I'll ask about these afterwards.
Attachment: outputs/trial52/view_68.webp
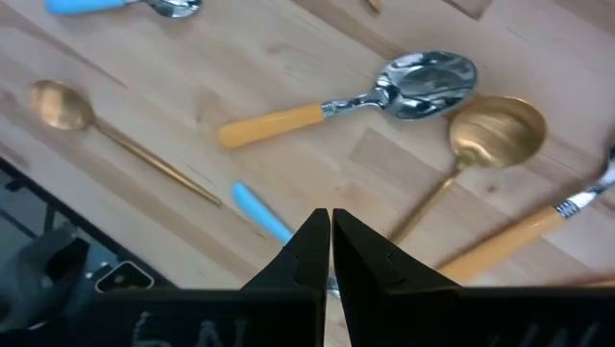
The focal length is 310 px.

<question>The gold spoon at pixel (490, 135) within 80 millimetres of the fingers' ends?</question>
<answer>No.</answer>
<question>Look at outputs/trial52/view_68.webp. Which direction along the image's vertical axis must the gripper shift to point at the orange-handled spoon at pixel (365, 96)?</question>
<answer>Up.</answer>
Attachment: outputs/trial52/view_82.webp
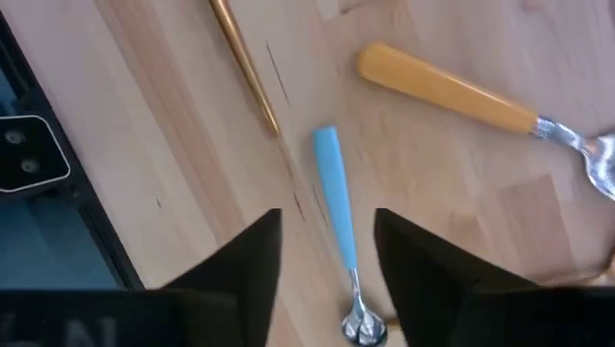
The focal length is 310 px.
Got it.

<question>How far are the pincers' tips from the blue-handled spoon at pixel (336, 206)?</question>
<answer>About 77 millimetres.</answer>
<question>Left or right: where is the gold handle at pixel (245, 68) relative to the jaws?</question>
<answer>Left.</answer>
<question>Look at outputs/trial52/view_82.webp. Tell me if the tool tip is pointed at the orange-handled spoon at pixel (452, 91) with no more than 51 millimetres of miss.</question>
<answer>No.</answer>
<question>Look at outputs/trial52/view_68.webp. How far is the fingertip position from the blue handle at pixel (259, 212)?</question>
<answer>About 173 millimetres.</answer>
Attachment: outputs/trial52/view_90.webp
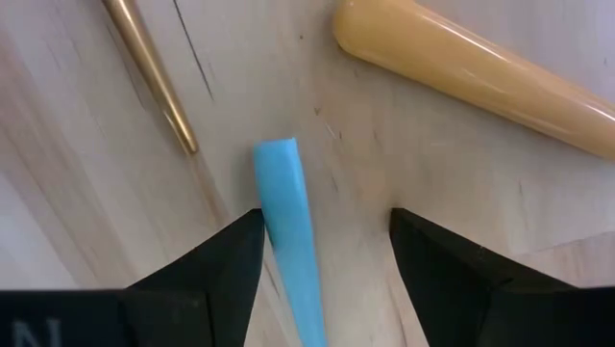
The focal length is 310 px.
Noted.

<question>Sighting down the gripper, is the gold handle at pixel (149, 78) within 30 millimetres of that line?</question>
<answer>No.</answer>
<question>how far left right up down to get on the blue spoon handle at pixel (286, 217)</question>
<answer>Left by 16 millimetres; up by 8 millimetres.</answer>
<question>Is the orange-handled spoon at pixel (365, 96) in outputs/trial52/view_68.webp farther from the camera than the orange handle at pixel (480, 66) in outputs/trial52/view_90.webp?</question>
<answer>Yes.</answer>
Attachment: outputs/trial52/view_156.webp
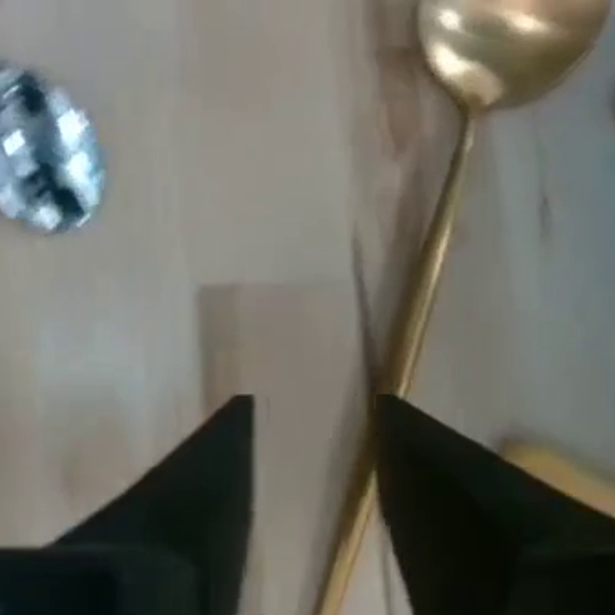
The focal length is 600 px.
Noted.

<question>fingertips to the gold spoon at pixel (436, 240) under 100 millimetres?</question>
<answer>Yes.</answer>
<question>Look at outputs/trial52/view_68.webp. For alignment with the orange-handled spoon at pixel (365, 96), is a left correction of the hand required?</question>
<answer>No.</answer>
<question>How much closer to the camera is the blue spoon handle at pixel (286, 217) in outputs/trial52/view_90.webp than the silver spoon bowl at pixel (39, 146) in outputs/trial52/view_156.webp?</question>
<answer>54 millimetres.</answer>
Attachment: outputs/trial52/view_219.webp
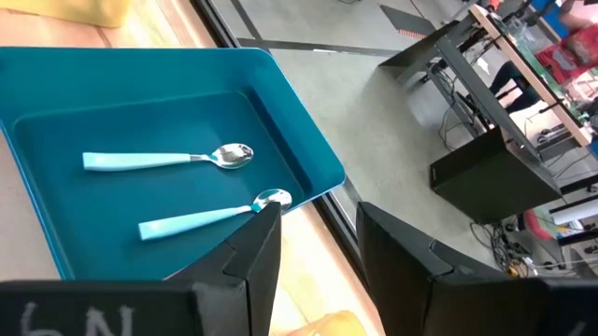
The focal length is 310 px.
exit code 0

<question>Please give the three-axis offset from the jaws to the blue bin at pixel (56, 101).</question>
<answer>Left by 212 millimetres; up by 17 millimetres; forward by 157 millimetres.</answer>
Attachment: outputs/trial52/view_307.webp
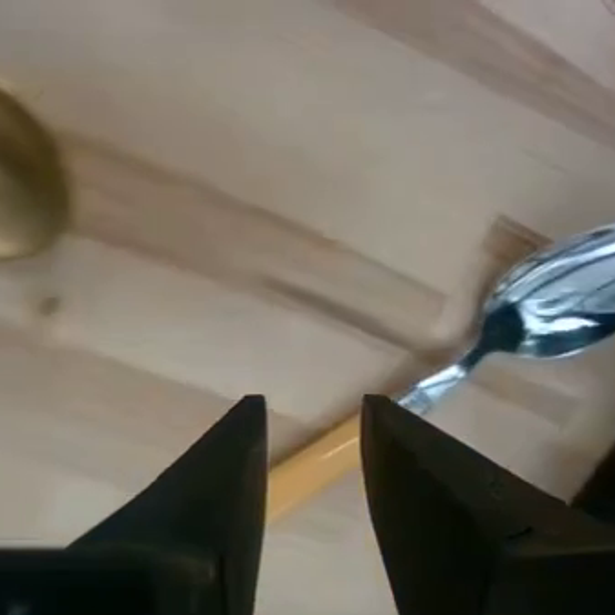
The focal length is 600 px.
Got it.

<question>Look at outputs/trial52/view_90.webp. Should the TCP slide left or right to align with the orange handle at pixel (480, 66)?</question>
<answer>Right.</answer>
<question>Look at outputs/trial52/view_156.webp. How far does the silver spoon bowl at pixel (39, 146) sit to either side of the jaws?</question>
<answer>Left by 70 millimetres.</answer>
